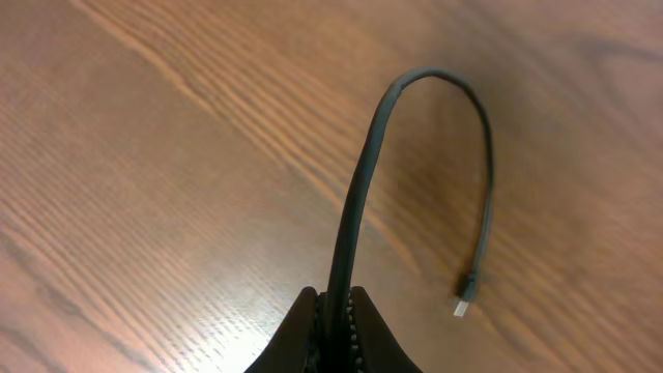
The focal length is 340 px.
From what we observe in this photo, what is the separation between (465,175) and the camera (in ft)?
0.92

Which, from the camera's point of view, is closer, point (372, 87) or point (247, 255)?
point (247, 255)

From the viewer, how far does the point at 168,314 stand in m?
0.27

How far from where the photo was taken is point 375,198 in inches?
10.96

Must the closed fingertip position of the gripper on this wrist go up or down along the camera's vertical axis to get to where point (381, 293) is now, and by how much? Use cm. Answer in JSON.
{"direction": "down", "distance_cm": 5.1}

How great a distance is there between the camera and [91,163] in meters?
0.29

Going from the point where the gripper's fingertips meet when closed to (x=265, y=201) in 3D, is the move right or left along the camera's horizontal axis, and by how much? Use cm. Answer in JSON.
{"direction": "left", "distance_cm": 5.6}

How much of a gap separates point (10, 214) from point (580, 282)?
18.65 inches

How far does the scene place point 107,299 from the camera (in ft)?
0.89

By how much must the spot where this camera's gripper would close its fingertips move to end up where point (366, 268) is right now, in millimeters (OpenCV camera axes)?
(27, 32, 173)

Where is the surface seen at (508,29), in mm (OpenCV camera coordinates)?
(158, -143, 302)

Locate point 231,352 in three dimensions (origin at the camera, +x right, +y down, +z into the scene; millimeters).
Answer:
(-80, 129, 261)

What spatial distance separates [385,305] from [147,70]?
0.956 feet

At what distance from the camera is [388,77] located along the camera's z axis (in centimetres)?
29.7

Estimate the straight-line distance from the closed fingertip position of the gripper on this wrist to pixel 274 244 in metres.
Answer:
0.18

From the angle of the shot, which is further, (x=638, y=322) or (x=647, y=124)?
(x=647, y=124)

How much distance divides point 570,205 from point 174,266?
0.33m

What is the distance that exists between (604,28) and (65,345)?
53.2cm

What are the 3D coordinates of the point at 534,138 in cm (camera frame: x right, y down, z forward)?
(17.0, -4.1, 28.4)

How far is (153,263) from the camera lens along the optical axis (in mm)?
274

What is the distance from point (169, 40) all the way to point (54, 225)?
189 millimetres

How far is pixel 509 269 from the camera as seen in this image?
0.874 feet

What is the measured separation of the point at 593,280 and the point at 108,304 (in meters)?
0.39

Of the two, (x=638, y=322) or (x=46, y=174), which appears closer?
(x=638, y=322)

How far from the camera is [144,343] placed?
264 mm
